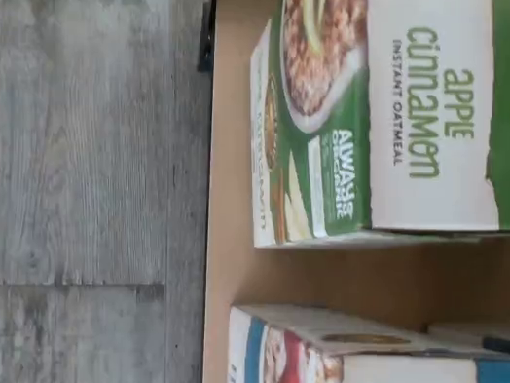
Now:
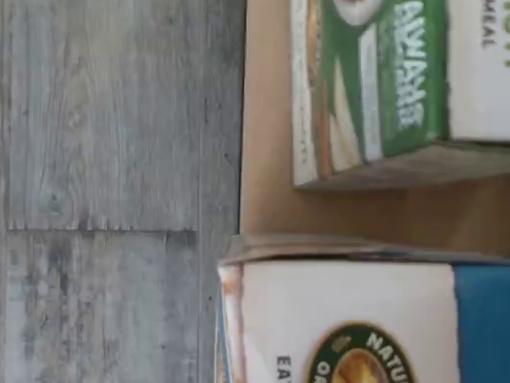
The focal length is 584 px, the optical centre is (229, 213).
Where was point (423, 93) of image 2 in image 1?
[353, 195]
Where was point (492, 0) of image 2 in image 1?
[400, 131]
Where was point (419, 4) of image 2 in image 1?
[350, 133]
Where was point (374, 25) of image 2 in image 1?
[318, 138]
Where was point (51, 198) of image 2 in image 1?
[29, 255]
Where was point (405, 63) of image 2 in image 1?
[340, 172]
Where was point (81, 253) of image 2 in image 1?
[56, 306]
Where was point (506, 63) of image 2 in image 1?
[410, 175]
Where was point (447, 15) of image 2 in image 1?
[368, 142]
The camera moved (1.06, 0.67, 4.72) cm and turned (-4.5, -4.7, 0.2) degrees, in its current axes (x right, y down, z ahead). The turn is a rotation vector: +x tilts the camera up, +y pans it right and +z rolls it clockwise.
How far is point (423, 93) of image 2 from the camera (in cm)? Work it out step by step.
Same point in image 1: (353, 195)
Lens distortion: small
Corrected for the turn = (353, 195) rotated by (4.5, 4.7, -0.2) degrees = (405, 147)
Parallax in y = 147 - 93 = 54 px
Pixels from centre = 147 - 213 = -66 px
Depth = (focal length · move down - pixels from centre · move ahead) / parallax = (584 · 0.67 - (-66) · 4.72) / 54 = (391.28 - (-311.52)) / 54 = 702.8 / 54 = 13.0 cm
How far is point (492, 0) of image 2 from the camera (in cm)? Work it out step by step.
Same point in image 1: (400, 131)
Lens distortion: small
Corrected for the turn = (400, 131) rotated by (4.5, 4.7, -0.2) degrees = (456, 80)
Parallax in y = 80 - 0 = 80 px
Pixels from centre = 80 - 213 = -133 px
Depth = (focal length · move down - pixels from centre · move ahead) / parallax = (584 · 0.67 - (-133) · 4.72) / 80 = (391.28 - (-627.76)) / 80 = 1019.04 / 80 = 12.7 cm
